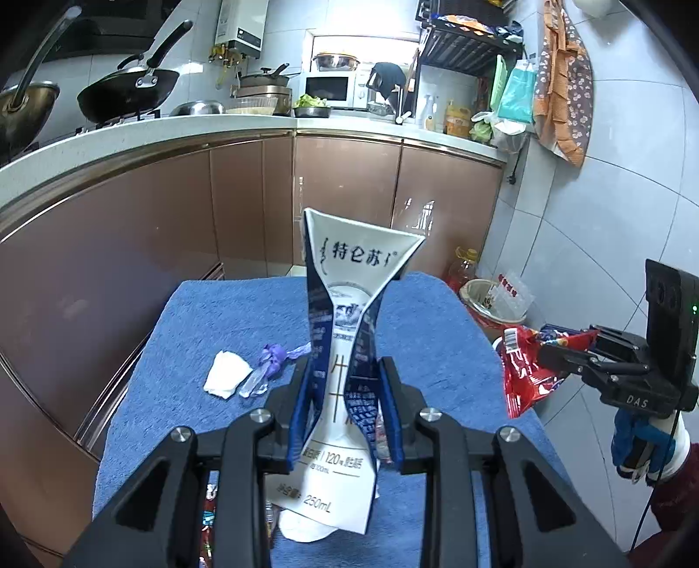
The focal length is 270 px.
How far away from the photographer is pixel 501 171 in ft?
3.01

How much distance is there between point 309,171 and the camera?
1.06m

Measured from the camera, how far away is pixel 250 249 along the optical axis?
33.15 inches

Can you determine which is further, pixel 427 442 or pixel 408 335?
pixel 408 335

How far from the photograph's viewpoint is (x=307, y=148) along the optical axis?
1010 mm

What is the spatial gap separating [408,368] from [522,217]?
860mm

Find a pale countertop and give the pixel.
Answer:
[130,130]

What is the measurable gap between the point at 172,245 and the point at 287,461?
0.54 meters

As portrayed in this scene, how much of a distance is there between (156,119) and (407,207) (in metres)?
1.00

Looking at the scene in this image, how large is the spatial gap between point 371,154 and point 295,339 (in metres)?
0.89

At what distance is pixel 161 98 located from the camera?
0.46 metres

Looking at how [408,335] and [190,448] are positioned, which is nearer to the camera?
[190,448]

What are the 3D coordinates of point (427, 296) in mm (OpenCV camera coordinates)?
(165, 5, 529)

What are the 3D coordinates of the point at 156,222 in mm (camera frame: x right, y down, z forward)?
(-353, -133, 396)

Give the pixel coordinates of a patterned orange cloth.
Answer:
[563, 83]

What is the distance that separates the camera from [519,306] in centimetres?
84.6

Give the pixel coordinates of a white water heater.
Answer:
(240,22)

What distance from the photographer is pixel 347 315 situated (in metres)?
0.10

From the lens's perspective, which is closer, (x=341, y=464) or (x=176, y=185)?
(x=341, y=464)

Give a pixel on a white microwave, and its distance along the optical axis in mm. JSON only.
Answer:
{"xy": [331, 89], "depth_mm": 1239}

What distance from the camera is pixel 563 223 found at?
68.7 cm
